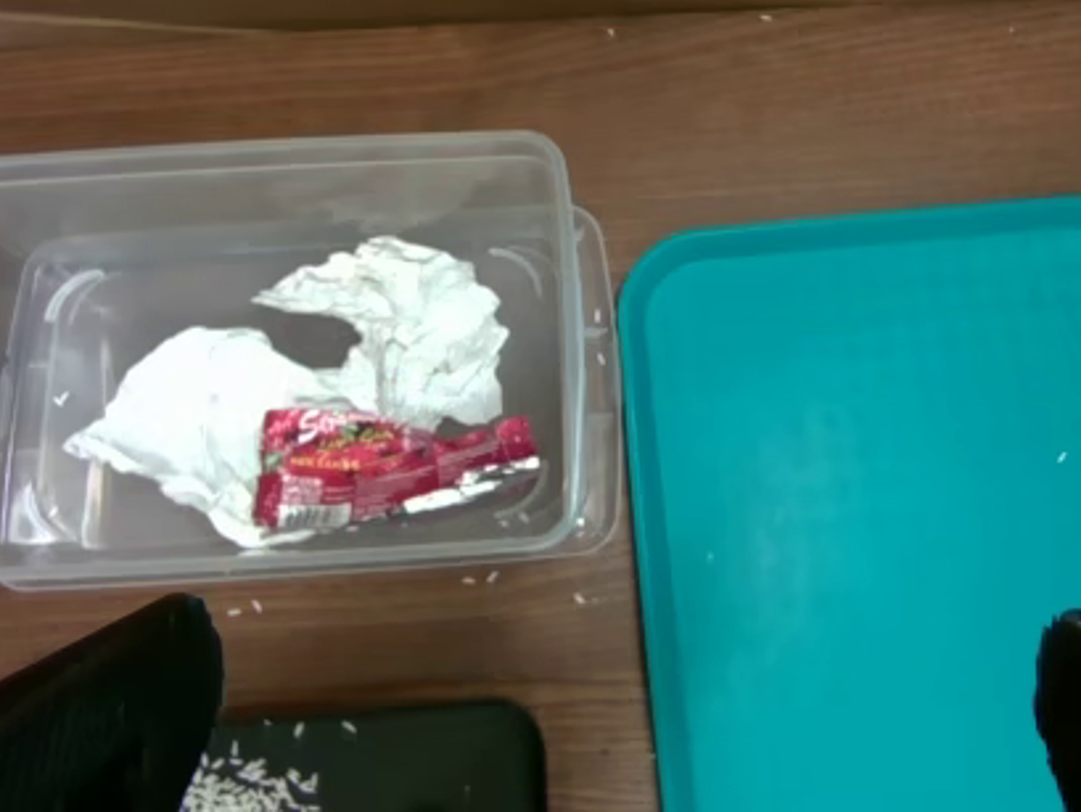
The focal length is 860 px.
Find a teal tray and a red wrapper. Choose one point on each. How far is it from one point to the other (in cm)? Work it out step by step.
Teal tray: at (931, 469), depth ≈ 45.0 cm
Red wrapper: at (350, 464), depth ≈ 41.5 cm
Offset in the image plane ≈ 29.4 cm
Depth offset = 45.0 - 41.5 = 3.5 cm
Total distance = √(offset in the image plane² + depth offset²) = √(29.4² + 3.5²) = 29.6 cm
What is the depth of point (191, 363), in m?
0.437
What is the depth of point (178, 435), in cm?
42.0
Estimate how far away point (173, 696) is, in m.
0.086
